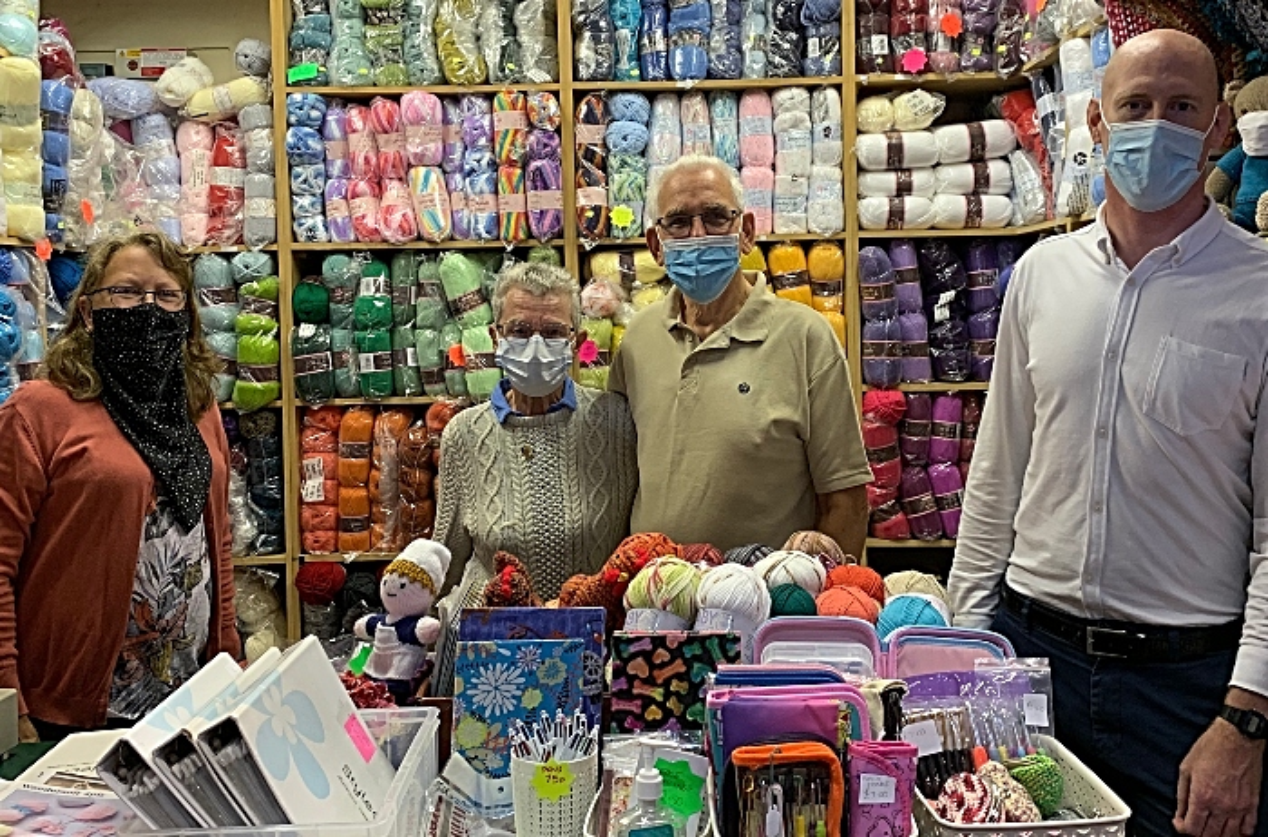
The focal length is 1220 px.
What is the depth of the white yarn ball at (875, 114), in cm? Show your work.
Endpoints: (855, 114), (894, 114)
Physical span ~ 12.2 cm
Span in pixels = 894 - 855 = 39 px
Distance = focal length * physical span / span in pixels = 1220 * 12.2 / 39 = 381.6 cm
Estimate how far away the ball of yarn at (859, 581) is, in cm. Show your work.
Endpoints: (828, 573), (885, 588)
Physical span ~ 8.8 cm
Span in pixels = sqrt((885 - 828)**2 + (588 - 573)**2) = 59 px
Distance = focal length * physical span / span in pixels = 1220 * 8.8 / 59 = 182.0 cm
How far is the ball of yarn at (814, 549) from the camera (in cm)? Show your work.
Endpoints: (792, 534), (854, 563)
Physical span ~ 11.6 cm
Span in pixels = sqrt((854 - 792)**2 + (563 - 534)**2) = 68 px
Distance = focal length * physical span / span in pixels = 1220 * 11.6 / 68 = 208.1 cm
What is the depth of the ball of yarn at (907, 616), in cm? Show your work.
Endpoints: (875, 628), (946, 611)
Physical span ~ 10.3 cm
Span in pixels = sqrt((946 - 875)**2 + (628 - 611)**2) = 73 px
Distance = focal length * physical span / span in pixels = 1220 * 10.3 / 73 = 172.1 cm
